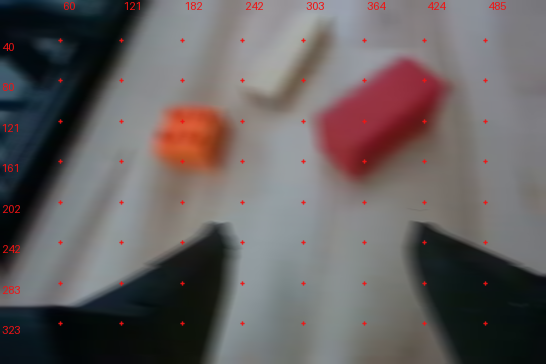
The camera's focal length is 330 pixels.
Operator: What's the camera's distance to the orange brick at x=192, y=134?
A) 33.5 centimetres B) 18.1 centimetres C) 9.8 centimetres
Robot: B
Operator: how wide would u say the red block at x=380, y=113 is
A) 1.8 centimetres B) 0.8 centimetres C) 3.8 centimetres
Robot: C
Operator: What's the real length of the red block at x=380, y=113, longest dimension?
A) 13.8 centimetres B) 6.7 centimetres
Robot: B
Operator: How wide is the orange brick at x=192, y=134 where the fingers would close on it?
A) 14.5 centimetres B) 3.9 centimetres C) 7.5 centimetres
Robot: B
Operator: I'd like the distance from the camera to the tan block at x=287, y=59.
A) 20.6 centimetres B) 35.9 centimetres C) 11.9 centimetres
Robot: A
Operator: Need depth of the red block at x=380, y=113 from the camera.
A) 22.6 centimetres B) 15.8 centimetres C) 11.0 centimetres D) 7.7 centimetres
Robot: B
